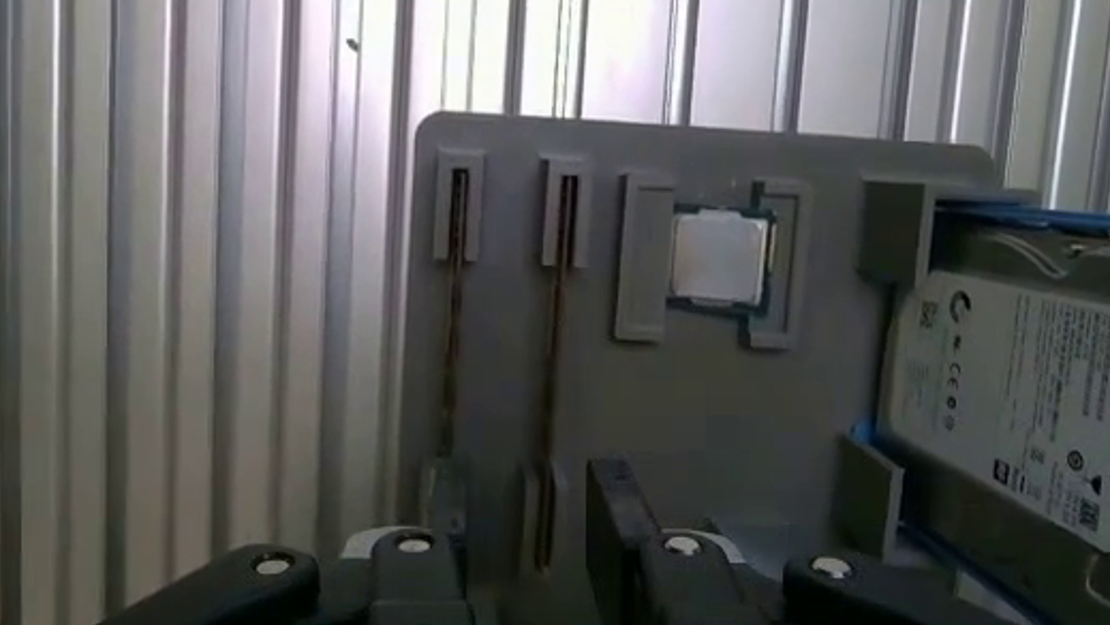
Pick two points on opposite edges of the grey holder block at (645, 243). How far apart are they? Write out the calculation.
Physical span ~ 5.9 cm
Edges: (639, 342), (650, 171)
Span in the image = sqrt((650 - 639)**2 + (342 - 171)**2) = 171 px
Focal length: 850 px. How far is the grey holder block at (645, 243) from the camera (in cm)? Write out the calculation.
Depth = focal length * physical span / span in the image = 850 * 5.9 / 171 = 29.3 cm
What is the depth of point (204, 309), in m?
0.309
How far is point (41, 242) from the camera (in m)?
0.306
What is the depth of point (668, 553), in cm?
11.5
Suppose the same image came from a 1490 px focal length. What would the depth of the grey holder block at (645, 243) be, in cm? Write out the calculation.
Depth = focal length * physical span / span in the image = 1490 * 5.9 / 171 = 51.4 cm
